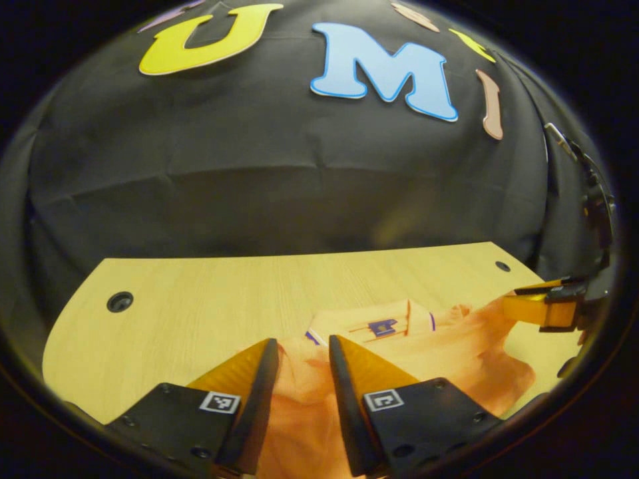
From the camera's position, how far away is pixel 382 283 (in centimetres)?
35.3

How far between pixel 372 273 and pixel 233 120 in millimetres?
428

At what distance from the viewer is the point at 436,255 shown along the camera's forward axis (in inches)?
17.88

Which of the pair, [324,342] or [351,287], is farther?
[351,287]

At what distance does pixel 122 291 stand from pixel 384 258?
0.519 meters

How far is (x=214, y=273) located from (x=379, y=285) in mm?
286

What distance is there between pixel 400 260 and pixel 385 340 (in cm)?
23.4

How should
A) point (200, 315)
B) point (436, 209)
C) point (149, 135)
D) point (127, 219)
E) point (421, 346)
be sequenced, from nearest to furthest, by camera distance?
point (421, 346), point (200, 315), point (149, 135), point (127, 219), point (436, 209)

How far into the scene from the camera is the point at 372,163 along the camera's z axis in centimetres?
41.5

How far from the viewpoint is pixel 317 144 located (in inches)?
15.05

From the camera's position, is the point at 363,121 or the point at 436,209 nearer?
the point at 363,121

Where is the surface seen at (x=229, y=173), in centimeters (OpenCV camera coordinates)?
(-17.5, -15.1, 37.7)

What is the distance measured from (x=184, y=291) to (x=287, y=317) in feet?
0.572

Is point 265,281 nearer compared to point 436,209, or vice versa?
point 265,281

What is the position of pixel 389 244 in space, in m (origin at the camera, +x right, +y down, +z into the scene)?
(0.175, 0.013, 0.510)

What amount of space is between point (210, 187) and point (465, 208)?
2.154ft

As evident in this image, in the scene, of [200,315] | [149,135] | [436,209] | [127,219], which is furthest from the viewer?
[436,209]

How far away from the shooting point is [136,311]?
217 mm

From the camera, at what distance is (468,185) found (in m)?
0.475

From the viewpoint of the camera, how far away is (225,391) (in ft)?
0.225

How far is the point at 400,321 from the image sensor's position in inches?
10.13

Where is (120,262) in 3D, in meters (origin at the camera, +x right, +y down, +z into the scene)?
(-0.431, 0.054, 0.311)

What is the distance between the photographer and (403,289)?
339 millimetres
